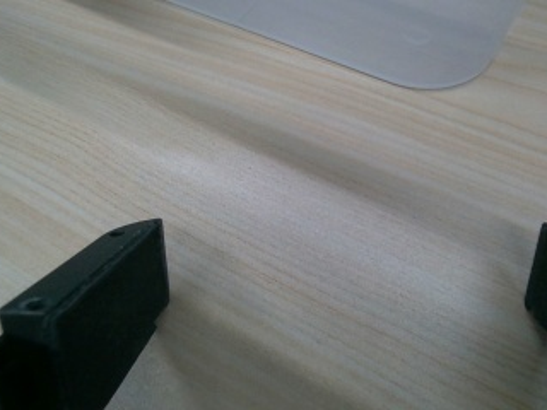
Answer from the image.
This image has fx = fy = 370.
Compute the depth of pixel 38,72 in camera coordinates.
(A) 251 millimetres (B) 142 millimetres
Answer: B
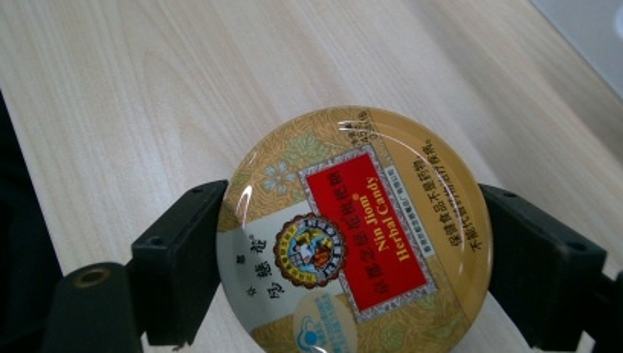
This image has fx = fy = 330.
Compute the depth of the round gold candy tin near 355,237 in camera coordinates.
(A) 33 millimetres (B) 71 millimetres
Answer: B
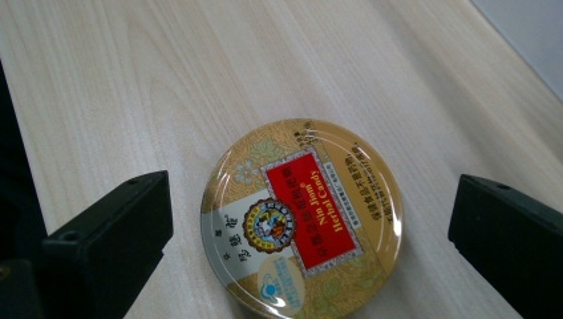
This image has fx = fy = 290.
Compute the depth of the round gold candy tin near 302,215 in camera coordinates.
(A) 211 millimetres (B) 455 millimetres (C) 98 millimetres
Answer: C
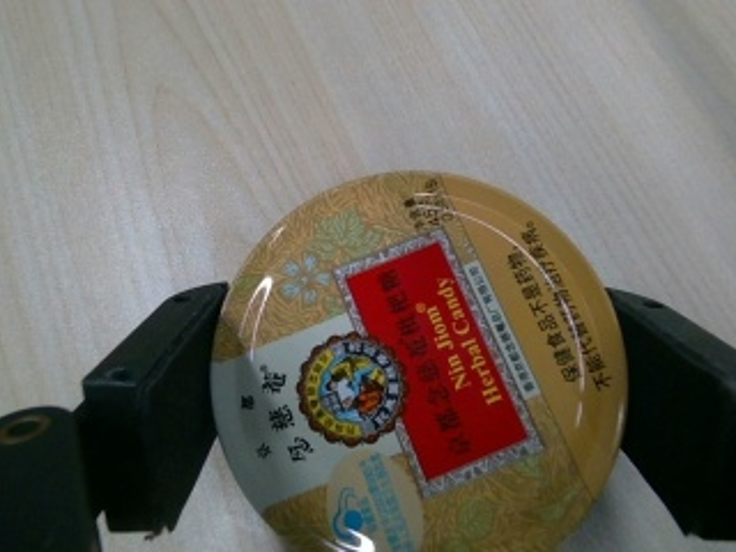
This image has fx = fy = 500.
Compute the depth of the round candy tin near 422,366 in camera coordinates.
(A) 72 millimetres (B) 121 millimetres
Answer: A
